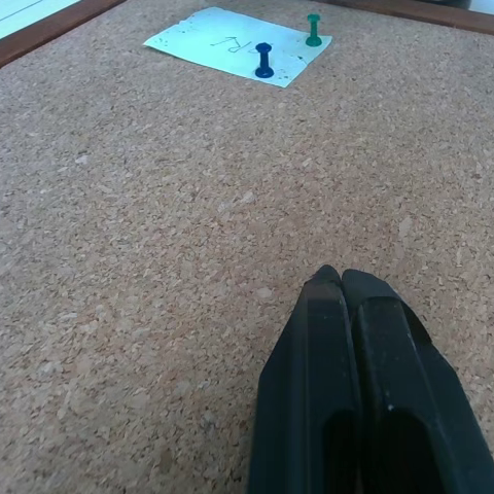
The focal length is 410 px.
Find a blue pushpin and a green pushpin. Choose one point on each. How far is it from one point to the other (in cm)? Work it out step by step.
Blue pushpin: pixel (263, 61), depth ≈ 17.5 cm
Green pushpin: pixel (313, 29), depth ≈ 19.7 cm
Gap across the image ≈ 3.4 cm
Depth gap = 19.7 − 17.5 = 2.2 cm
Straight-line distance = √(gap across the image² + depth gap²) = √(3.4² + 2.2²) = 4.0 cm
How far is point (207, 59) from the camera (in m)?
0.186
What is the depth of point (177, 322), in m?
0.103
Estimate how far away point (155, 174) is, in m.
0.137
